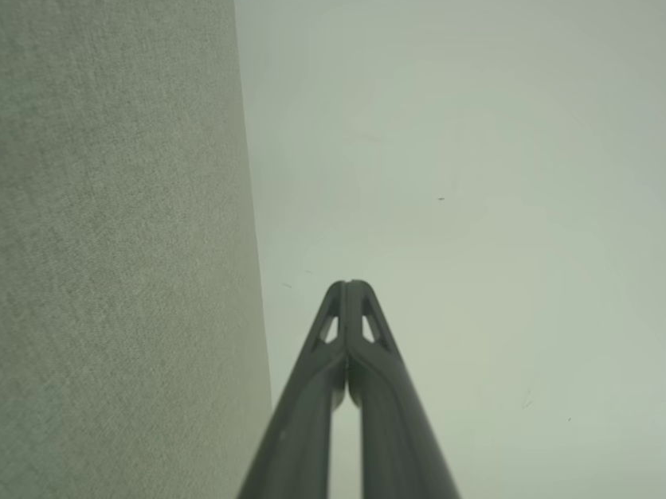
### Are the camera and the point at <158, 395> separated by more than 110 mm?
Yes.

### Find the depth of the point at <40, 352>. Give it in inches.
4.9 in.

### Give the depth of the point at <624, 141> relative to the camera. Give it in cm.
47.5 cm.

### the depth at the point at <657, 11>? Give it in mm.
405 mm.

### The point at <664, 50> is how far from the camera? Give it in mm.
420 mm.

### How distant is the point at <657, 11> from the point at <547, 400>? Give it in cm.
60.4 cm.

